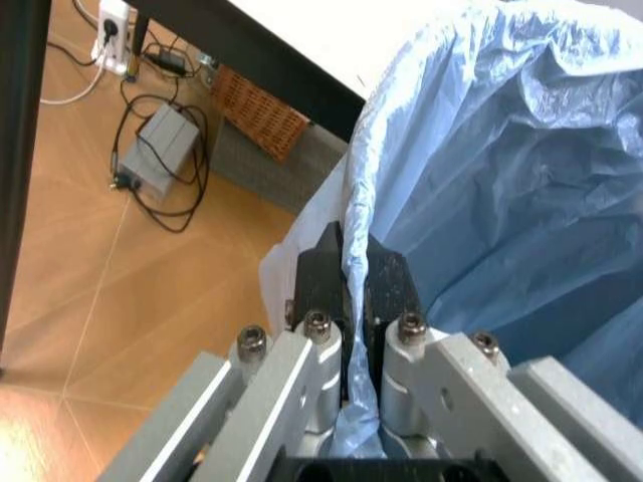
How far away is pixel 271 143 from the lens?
1.119 meters

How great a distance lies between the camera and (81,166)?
89.0cm

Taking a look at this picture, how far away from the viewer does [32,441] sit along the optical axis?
630 millimetres

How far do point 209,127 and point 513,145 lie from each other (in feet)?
3.797

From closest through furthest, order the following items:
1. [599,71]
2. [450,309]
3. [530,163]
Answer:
[599,71] < [530,163] < [450,309]

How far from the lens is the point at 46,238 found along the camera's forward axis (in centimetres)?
77.7

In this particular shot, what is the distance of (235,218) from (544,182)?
994mm

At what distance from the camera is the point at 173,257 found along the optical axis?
0.925m

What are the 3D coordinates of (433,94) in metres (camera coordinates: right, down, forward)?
(0.051, -0.050, 0.144)

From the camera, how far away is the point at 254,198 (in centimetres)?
116.8

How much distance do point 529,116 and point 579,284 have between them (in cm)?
9.2

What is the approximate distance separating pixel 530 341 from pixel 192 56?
1.350 m

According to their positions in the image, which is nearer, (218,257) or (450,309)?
(450,309)

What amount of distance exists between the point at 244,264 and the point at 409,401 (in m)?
0.985

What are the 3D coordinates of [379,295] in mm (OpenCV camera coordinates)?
(18, 12, 98)

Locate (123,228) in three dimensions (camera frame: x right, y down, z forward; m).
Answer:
(-0.533, -0.032, 0.883)

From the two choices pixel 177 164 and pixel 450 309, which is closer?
pixel 450 309

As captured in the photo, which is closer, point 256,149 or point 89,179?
point 89,179

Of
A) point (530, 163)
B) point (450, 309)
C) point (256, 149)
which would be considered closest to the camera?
point (530, 163)

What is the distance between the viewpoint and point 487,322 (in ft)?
0.766

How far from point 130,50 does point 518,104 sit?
4.016 feet

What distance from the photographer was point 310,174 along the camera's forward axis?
1235 mm

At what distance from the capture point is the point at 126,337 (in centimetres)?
78.2
